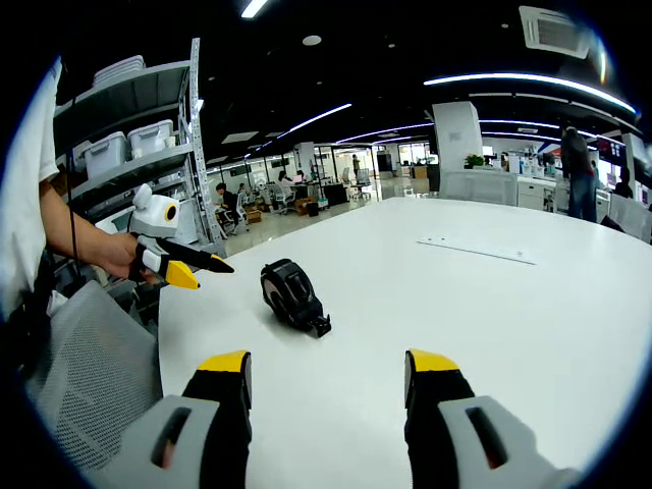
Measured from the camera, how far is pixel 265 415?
155 millimetres

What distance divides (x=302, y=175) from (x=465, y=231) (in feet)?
16.621

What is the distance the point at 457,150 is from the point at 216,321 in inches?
210.87

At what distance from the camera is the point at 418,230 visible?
1.862ft

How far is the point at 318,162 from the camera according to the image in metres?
5.102

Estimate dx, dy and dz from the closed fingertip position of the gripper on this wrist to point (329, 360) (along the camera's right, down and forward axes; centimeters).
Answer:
(-0.4, 5.9, 9.3)

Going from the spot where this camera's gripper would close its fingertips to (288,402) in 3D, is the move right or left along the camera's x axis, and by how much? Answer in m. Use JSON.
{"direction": "left", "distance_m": 0.043}

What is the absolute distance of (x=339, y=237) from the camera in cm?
61.2

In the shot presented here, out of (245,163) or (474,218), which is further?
(245,163)

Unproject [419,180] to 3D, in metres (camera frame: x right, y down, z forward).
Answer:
(2.287, -1.804, 4.952)

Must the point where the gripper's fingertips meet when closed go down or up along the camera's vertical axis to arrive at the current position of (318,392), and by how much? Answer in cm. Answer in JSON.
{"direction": "down", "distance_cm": 7.6}

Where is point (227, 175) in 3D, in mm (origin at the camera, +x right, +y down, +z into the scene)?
(-2663, -1987, 4955)

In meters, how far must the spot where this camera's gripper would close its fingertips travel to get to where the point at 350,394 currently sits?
0.088

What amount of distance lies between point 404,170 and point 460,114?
7.015 ft

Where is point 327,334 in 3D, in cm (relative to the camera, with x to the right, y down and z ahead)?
(-0.2, 10.5, 25.9)

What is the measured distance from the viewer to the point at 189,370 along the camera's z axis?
209 millimetres

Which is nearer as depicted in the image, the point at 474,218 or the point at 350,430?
the point at 350,430

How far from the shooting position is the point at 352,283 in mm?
367

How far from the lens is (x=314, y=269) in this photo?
0.447 meters

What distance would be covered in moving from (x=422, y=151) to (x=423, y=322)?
5635mm

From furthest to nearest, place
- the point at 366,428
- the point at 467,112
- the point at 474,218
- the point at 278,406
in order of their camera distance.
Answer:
the point at 467,112
the point at 474,218
the point at 278,406
the point at 366,428

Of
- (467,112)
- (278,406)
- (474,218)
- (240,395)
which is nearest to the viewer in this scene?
(240,395)

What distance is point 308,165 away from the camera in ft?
16.755

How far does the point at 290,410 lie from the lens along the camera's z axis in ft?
0.527

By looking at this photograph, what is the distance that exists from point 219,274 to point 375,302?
409mm

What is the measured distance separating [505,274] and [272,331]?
15.59 inches
